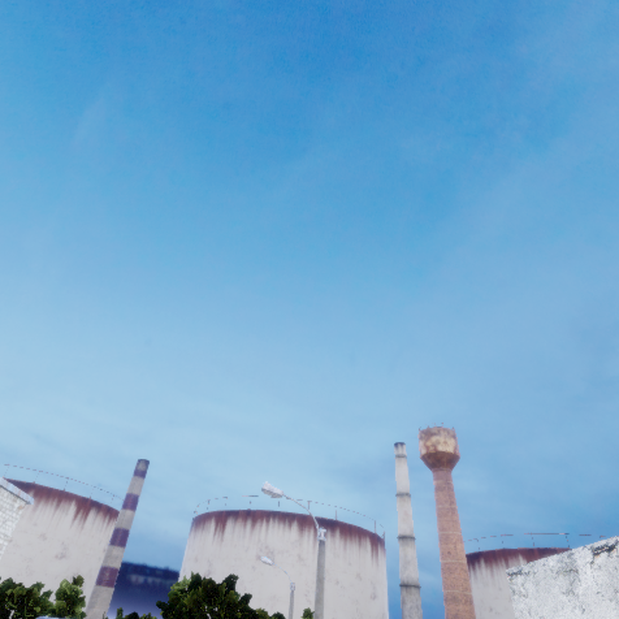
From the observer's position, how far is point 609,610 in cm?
921

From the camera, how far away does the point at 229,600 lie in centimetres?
3892

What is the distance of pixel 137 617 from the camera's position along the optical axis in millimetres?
38457

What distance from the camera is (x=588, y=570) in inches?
390

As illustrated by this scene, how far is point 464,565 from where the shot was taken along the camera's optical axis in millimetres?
71509

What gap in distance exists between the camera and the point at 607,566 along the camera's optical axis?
9.37 metres

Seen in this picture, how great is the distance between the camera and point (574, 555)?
1040 cm

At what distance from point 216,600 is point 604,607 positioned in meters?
38.6

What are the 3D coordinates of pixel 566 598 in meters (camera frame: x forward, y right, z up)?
(10.49, 6.15, -7.02)

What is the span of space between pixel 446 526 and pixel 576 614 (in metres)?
74.2

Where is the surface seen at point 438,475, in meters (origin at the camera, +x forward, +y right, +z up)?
(81.03, 24.11, -31.64)

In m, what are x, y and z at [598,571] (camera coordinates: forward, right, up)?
(9.60, 6.31, -5.79)

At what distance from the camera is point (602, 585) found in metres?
9.45

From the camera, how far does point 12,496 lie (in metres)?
24.5
